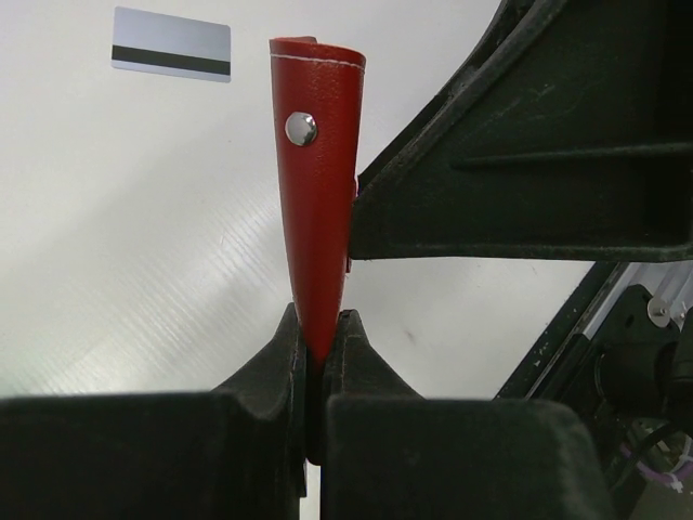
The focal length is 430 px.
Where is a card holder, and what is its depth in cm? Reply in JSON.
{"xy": [319, 163], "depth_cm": 8.4}
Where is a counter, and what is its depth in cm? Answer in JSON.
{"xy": [129, 270], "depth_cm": 28.3}
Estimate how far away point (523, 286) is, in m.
0.380
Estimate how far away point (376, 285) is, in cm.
33.5
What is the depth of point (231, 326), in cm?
29.5
